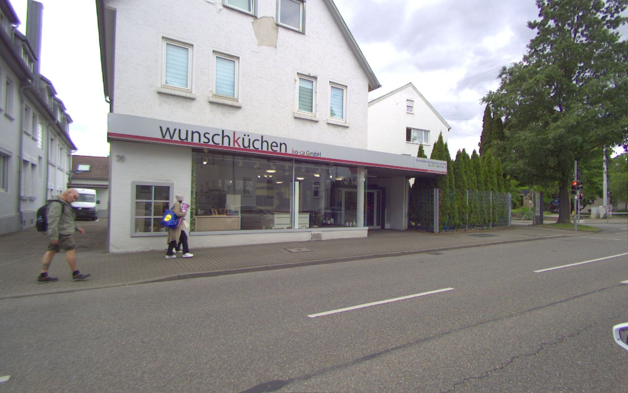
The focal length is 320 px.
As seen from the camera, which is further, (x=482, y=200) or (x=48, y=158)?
(x=48, y=158)

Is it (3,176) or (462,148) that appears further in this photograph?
(462,148)

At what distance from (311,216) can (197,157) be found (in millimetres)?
5647

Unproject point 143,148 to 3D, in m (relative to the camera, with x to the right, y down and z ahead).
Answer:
(-4.84, -1.30, 9.18)

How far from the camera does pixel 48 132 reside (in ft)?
72.5

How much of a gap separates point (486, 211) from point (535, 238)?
4290 millimetres

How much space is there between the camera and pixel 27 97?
1611cm

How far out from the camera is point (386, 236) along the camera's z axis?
12913mm

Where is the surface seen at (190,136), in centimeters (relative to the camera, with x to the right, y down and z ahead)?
(-355, -165, 931)

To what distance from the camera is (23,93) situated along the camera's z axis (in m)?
15.5

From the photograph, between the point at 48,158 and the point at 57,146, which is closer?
the point at 48,158

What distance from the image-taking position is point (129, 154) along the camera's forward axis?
9.02 m

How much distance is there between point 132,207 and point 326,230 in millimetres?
6605

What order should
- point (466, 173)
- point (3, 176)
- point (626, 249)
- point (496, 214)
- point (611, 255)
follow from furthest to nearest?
point (496, 214), point (466, 173), point (3, 176), point (626, 249), point (611, 255)

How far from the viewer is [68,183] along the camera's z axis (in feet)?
98.4

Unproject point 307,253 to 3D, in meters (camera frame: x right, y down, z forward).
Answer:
(-0.17, 1.56, 9.24)

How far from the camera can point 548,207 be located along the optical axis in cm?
5061

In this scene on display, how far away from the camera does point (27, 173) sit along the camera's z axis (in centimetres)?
1658

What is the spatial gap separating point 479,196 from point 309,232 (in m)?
11.3

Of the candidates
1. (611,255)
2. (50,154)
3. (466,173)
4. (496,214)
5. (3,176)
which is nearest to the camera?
(611,255)

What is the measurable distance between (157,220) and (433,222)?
12.7 m

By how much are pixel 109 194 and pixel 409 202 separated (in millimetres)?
14028

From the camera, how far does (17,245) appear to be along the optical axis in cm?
908
